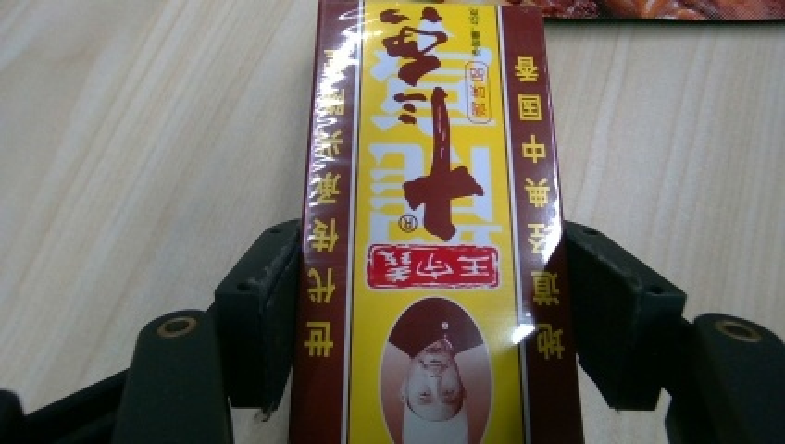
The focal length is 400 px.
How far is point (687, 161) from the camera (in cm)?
11.9
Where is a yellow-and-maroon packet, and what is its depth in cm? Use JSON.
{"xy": [434, 350], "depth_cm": 7.2}
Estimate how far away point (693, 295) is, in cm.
10.9
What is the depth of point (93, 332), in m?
0.104
